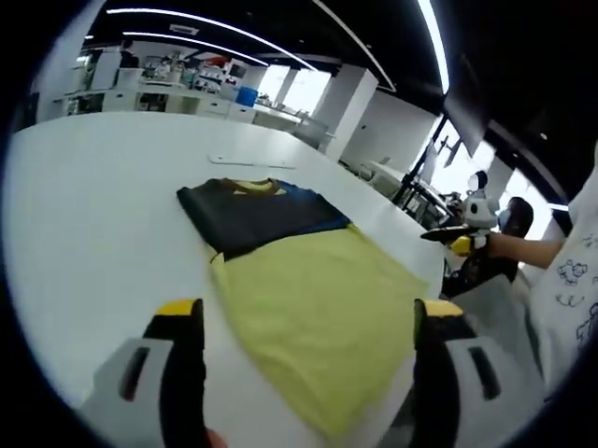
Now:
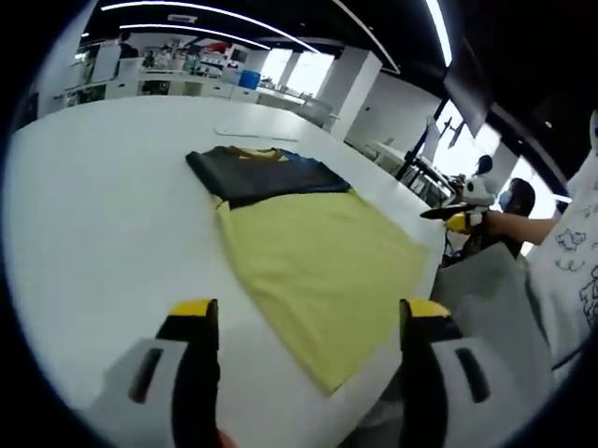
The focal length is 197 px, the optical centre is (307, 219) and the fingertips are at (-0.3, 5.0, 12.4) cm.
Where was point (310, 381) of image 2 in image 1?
[313, 431]
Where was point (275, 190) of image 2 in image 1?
[272, 234]
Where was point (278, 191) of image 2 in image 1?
[276, 235]
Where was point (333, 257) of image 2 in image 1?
[334, 309]
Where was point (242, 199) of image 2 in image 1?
[238, 247]
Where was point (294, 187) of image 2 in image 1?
[292, 227]
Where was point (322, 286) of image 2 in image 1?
[324, 343]
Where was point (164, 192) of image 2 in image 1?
[154, 237]
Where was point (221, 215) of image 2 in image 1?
[216, 269]
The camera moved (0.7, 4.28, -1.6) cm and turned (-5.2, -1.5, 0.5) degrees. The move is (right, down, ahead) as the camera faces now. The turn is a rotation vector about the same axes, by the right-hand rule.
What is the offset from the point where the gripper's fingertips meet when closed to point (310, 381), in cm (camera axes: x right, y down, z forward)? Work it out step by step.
In image 1: (313, 431)
Lens distortion: too large to triangulate
Depth ≈ 12.2 cm
Right of the camera ≈ 0.3 cm
Down from the camera ≈ 13.4 cm
Offset = (right, down, depth) − fingertips = (0.3, 13.4, 12.2) − (-0.3, 5.0, 12.4) = (0.6, 8.4, -0.2) cm
Between the fingers? no
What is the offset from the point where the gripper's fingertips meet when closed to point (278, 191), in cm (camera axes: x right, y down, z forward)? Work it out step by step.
In image 1: (276, 235)
Lens distortion: small
Corrected for the turn = (276, 235) rotated by (5.2, 1.5, -0.5) degrees = (281, 217)
Disparity in y = 217 − 191 = 26 px
Pixels from centre = 217 − 219 = -2 px
Depth = (focal length × move down − pixels from centre × move ahead) / disparity = (197 × 4.28 − (-2) × (-1.6)) / 26 = (843.16 − 3.2) / 26 = 839.96 / 26 = 32.3 cm
Right of the camera = (x − centre x) × depth / focal length = (278 − 307) × 32.3 / 197 = -4.8 cm
Down from the camera = (y − centre y) × depth / focal length = (191 − 219) × 32.3 / 197 = -4.6 cm
Offset = (right, down, depth) − fingertips = (-4.8, -4.6, 32.3) − (-0.3, 5.0, 12.4) = (-4.5, -9.6, 19.9) cm
Between the fingers? no
